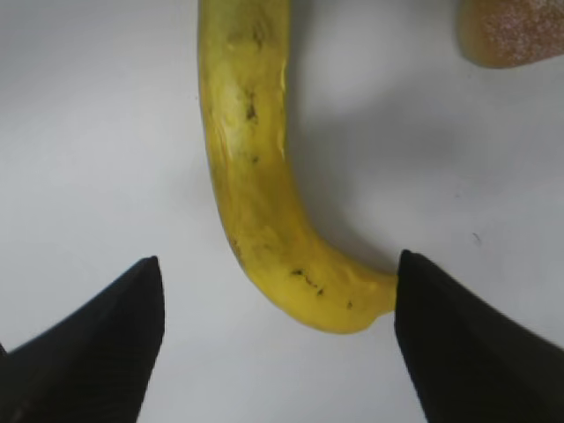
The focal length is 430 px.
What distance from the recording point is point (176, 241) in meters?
0.215

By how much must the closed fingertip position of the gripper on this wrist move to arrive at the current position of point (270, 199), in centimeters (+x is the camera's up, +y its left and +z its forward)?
(2.4, 0.4, 5.3)

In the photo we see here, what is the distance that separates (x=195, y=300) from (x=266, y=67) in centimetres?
12.7

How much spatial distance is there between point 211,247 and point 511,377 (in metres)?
0.167

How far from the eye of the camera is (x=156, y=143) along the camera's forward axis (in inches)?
8.00

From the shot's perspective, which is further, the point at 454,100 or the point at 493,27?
the point at 454,100

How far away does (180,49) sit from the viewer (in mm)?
195

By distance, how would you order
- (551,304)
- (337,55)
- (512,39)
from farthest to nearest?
(551,304) → (337,55) → (512,39)

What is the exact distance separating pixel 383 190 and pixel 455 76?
65mm

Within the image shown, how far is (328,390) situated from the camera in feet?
0.804

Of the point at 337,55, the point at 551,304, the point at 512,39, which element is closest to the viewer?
the point at 512,39

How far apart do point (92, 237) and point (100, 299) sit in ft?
0.421

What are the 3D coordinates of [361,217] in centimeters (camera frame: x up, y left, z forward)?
(-1.1, -4.0, 22.3)

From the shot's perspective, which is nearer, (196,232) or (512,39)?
(512,39)

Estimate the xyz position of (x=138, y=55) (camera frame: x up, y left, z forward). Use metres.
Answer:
(0.062, 0.065, 0.194)

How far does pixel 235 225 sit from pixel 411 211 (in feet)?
0.327

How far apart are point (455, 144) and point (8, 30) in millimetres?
212

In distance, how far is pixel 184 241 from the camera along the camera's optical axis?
21.6cm

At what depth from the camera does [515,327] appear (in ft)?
0.274

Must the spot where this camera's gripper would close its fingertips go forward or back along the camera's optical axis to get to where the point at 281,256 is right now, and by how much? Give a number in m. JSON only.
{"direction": "forward", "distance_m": 0.060}

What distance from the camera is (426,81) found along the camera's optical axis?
21.0 centimetres

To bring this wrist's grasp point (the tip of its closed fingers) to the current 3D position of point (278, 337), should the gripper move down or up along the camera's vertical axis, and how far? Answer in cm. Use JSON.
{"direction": "down", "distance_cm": 5.1}

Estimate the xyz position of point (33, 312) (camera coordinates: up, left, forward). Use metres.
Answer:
(-0.058, 0.124, 0.215)

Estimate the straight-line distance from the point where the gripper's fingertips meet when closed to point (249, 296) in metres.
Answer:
0.110

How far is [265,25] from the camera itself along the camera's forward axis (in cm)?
15.3

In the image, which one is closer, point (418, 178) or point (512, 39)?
point (512, 39)

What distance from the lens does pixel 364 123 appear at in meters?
0.212
